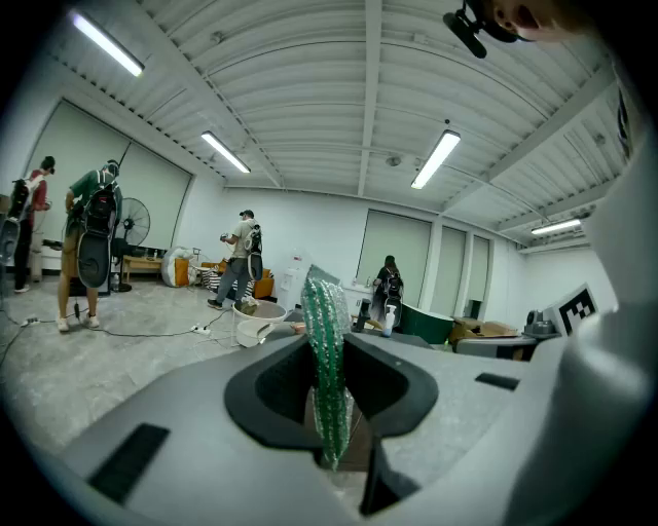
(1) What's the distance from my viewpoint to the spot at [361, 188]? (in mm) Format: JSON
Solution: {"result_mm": 2968}
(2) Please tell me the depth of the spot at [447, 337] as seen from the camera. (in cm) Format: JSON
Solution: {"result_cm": 246.4}
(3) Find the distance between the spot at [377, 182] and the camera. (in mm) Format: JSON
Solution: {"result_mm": 2914}
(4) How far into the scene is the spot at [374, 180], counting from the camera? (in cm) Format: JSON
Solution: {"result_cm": 286.1}
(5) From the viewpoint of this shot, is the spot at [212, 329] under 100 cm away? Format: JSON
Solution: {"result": false}
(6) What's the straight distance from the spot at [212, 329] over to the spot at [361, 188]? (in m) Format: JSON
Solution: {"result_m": 3.462}
